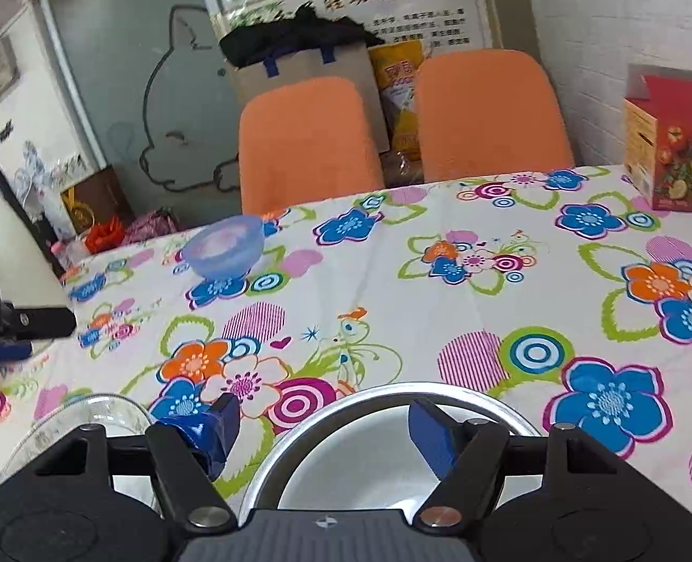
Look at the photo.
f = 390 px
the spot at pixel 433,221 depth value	45cm
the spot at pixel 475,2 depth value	106cm
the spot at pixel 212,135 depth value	150cm
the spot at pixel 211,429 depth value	10cm
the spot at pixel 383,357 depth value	29cm
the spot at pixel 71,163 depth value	160cm
